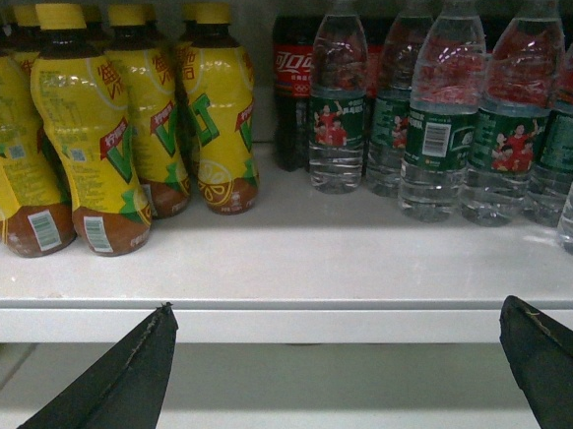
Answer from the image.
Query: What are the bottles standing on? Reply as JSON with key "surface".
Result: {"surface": "white shelf"}
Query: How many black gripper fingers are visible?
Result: two
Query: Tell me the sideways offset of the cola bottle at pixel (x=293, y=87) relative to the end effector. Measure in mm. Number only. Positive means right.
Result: -15
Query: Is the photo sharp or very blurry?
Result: fairly sharp
